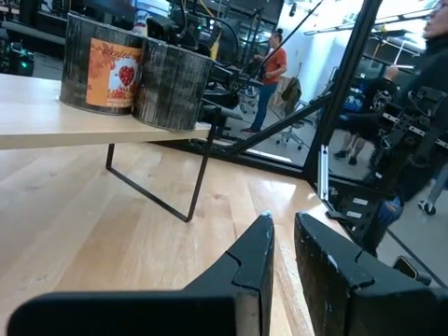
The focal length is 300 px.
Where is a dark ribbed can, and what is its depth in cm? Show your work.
Location: (103, 47)
Opposite edges: (95, 111), (106, 24)
Apparent size = sqrt((106 - 95)**2 + (111 - 24)**2) = 88 px
True size ~ 8.8 cm
Distance = focal length * true size / apparent size = 300 * 8.8 / 88 = 30.0 cm
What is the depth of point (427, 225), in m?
3.55
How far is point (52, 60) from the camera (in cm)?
101.4
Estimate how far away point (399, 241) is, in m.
2.88
